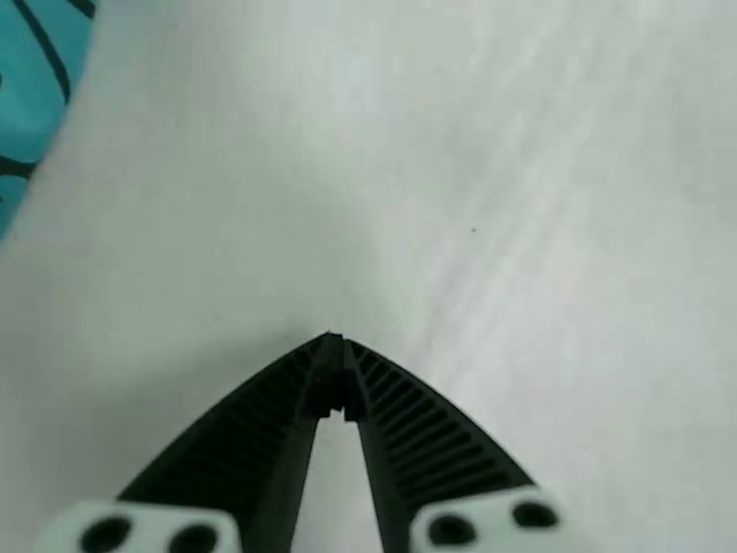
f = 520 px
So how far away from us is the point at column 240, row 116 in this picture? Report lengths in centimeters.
The point at column 240, row 116 lies at roughly 13.3 cm from the camera.
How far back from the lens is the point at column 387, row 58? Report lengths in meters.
In camera coordinates, the point at column 387, row 58 has a depth of 0.128 m.
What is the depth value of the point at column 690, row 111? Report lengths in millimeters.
Seen from the camera, the point at column 690, row 111 lies at a depth of 120 mm.
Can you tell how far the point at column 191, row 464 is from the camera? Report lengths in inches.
From where the picture was taken, the point at column 191, row 464 is about 3.4 in away.
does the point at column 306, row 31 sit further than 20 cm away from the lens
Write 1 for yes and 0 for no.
0
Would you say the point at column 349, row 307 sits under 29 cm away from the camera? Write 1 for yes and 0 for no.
1
